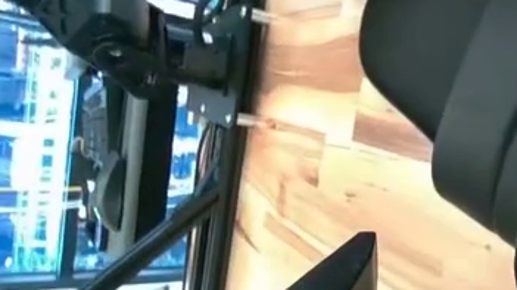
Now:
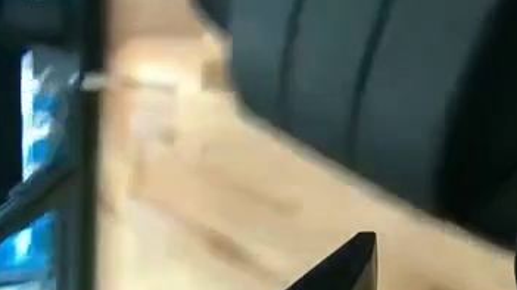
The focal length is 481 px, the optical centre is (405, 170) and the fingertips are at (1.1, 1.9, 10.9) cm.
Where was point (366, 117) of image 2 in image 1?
out of view
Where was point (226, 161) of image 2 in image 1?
[371, 210]
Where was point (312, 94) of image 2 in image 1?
out of view
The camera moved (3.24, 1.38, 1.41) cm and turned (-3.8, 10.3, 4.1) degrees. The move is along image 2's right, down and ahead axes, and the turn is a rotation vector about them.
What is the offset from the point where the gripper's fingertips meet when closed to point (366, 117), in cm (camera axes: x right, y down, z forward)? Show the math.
Match in image 1: out of view, so can't triangulate
Depth by eye: about 11.4 cm
Right of the camera = (x - centre x) * depth / focal length = (366 - 405) * 11.4 / 481 = -0.9 cm
Down from the camera = (y - centre y) * depth / focal length = (117 - 170) * 11.4 / 481 = -1.3 cm
From the fingertips = (right, down, depth) - fingertips = (-0.9, -1.3, 11.4) - (1.1, 1.9, 10.9) = (-2.0, -3.2, 0.5) cm
Between the fingers? no
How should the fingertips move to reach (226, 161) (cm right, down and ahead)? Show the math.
Match in image 1: (371, 210)
Lens distortion: small
Corrected for the turn = (371, 210) rotated by (3.8, -10.3, -4.1) degrees = (284, 184)
Shift in x = 284 - 226 = 58 px
Pixels from centre = 284 - 405 = -121 px
Depth = (focal length * move right - pixels from centre * move ahead) / shift = (481 * 3.24 - (-121) * 1.41) / 58 = (1558.44 - (-170.61)) / 58 = 1729.05 / 58 = 29.8 cm
Right of the camera = (x - centre x) * depth / focal length = (226 - 405) * 29.8 / 481 = -11.1 cm
Down from the camera = (y - centre y) * depth / focal length = (161 - 170) * 29.8 / 481 = -0.6 cm
From the fingertips = (right, down, depth) - fingertips = (-11.1, -0.6, 29.8) - (1.1, 1.9, 10.9) = (-12.2, -2.5, 18.9) cm
Between the fingers? no
